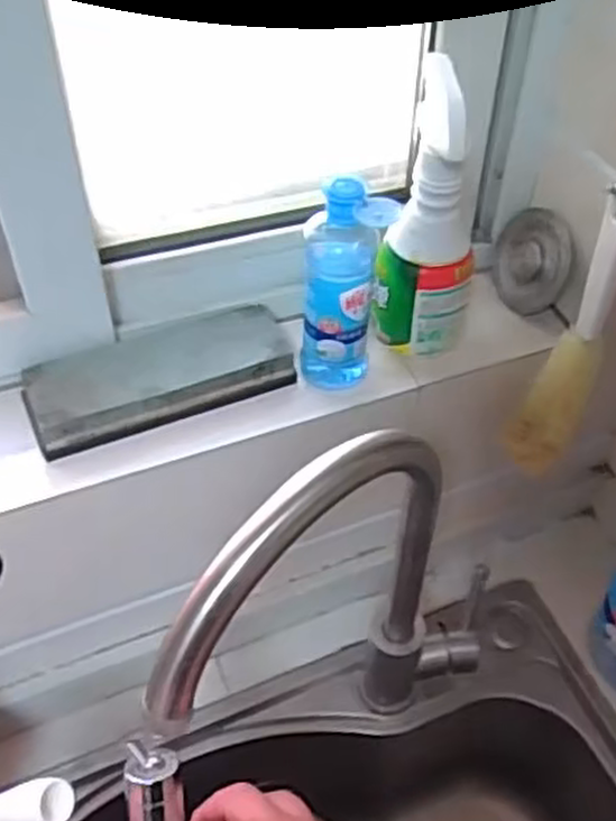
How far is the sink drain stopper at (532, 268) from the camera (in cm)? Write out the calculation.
Edges: (531, 207), (531, 316)
Physical span ≈ 9.1 cm
Apparent span = 316 - 207 = 109 px
Focal length ≈ 840 px
Depth = focal length * physical span / apparent span = 840 * 9.1 / 109 = 70.1 cm
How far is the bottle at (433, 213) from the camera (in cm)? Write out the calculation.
Edges: (436, 53), (419, 354)
Physical span ≈ 21.2 cm
Apparent span = sqrt((436 - 419)^2 + (354 - 53)^2) = 301 px
Depth = focal length * physical span / apparent span = 840 * 21.2 / 301 = 59.2 cm
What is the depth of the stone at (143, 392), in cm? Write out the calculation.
Edges: (28, 418), (287, 335)
Physical span ≈ 19.4 cm
Apparent span = sqrt((287 - 28)^2 + (418 - 335)^2) = 272 px
Depth = focal length * physical span / apparent span = 840 * 19.4 / 272 = 59.9 cm
